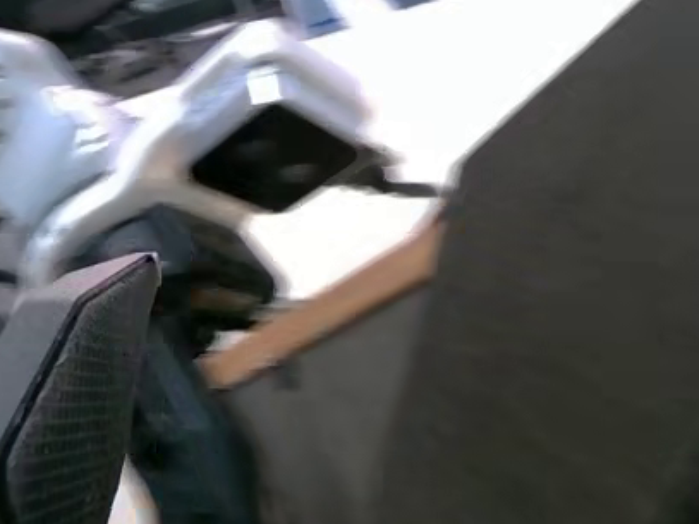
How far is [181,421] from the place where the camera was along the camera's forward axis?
0.481 feet

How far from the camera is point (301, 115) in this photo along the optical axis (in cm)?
17.8

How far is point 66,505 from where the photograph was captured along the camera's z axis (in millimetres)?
70

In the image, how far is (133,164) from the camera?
186 millimetres

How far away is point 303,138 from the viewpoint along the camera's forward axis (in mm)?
186

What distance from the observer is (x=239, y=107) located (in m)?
0.175

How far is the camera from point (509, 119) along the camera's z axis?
0.371 feet

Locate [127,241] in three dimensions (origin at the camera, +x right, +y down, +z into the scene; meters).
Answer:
(-0.062, -0.006, 0.188)

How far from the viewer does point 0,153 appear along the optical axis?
0.218 m

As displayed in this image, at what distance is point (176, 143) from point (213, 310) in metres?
0.049

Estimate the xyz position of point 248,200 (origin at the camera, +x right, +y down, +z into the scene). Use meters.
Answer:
(-0.031, -0.019, 0.206)

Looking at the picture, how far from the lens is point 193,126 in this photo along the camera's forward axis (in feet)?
0.593

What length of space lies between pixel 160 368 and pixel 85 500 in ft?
0.274

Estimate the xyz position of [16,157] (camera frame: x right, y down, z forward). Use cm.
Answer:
(-10.9, -3.4, 21.4)
